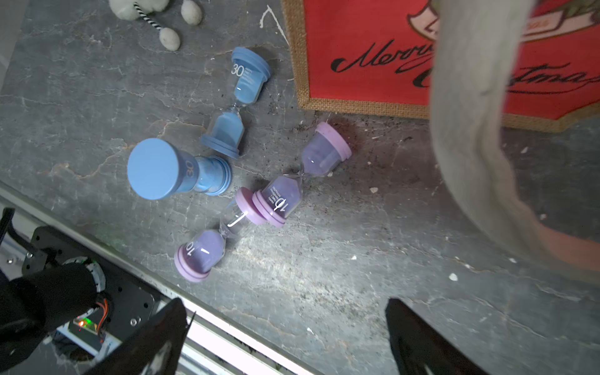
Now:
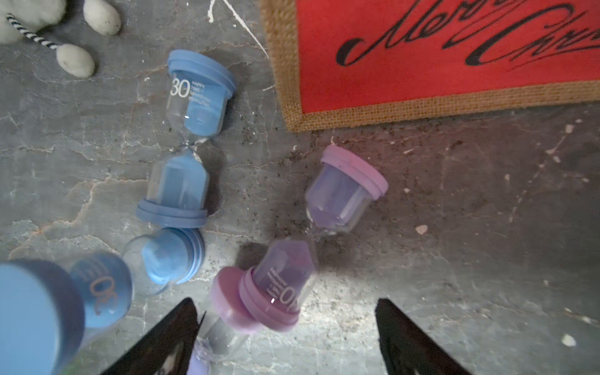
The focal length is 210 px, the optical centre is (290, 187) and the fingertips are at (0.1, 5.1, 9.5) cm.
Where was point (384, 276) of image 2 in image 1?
[343, 215]
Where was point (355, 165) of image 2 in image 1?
[333, 135]
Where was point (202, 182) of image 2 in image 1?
[240, 131]
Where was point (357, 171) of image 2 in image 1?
[334, 139]
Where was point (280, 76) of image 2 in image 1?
[296, 71]
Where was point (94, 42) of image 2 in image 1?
[181, 27]
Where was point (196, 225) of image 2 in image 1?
[233, 156]
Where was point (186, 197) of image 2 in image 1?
[229, 138]
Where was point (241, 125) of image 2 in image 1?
[269, 101]
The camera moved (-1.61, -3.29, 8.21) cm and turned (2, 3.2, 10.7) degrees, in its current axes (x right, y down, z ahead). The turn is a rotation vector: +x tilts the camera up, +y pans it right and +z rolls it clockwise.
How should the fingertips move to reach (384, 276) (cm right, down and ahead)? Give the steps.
Same point in image 1: (343, 215)
Lens distortion: small
With the camera's turn undone = (343, 215) rotated by (-2, -3.2, -10.7) degrees = (336, 213)
Shift in y = 213 − 276 = -63 px
Pixels from centre = 213 − 187 = 26 px
Depth = (focal length × move down − pixels from centre × move ahead) / shift = (210 × (-3.29) − 26 × 8.21) / (-63) = (-690.9 − 213.46) / (-63) = -904.36 / (-63) = 14.4 cm
Right of the camera ≈ 6.4 cm
Down from the camera ≈ 5.6 cm
Offset = (right, down, depth) − fingertips = (6.4, 5.6, 14.4) − (0.1, 5.1, 9.5) = (6.3, 0.5, 4.9) cm
If I closed now, would that point be between the fingertips? no
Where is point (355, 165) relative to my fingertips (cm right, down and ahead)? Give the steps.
Same point in image 1: (333, 135)
Lens distortion: small
With the camera's turn undone = (333, 135) rotated by (-2, -3.2, -10.7) degrees = (311, 137)
Shift in x = 311 − 355 = -44 px
Pixels from centre = 311 − 290 = 21 px
Depth = (focal length × move right − pixels from centre × move ahead) / shift = (210 × (-1.61) − 21 × 8.21) / (-44) = (-338.1 − 172.41) / (-44) = -510.51 / (-44) = 11.6 cm
Right of the camera = (x − centre x) × depth / focal length = (355 − 290) × 11.6 / 210 = 3.6 cm
Down from the camera = (y − centre y) × depth / focal length = (165 − 187) × 11.6 / 210 = -1.2 cm
Offset = (right, down, depth) − fingertips = (3.6, -1.2, 11.6) − (0.1, 5.1, 9.5) = (3.5, -6.3, 2.1) cm
If I closed now, would that point be between the fingertips? no
